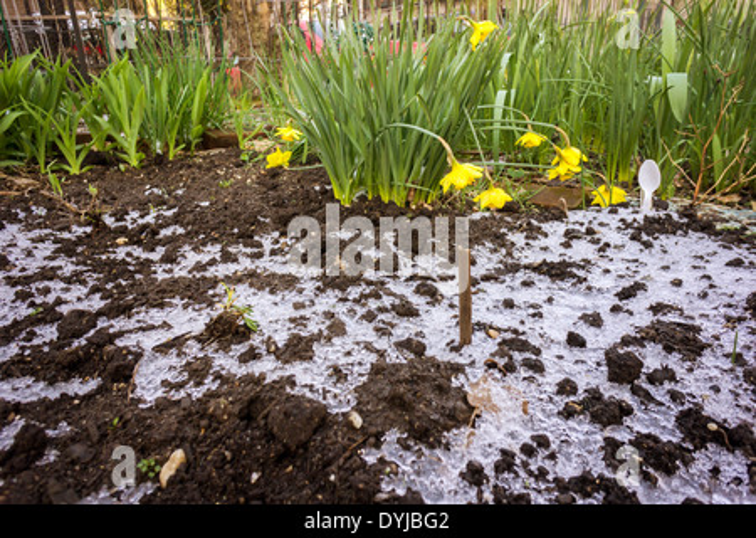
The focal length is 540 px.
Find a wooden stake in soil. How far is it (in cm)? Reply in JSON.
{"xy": [464, 296], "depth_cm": 59.0}
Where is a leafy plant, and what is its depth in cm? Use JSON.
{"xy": [123, 110], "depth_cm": 115.9}
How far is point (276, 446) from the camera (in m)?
0.514
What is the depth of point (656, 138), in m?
1.047
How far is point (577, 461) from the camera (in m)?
0.512
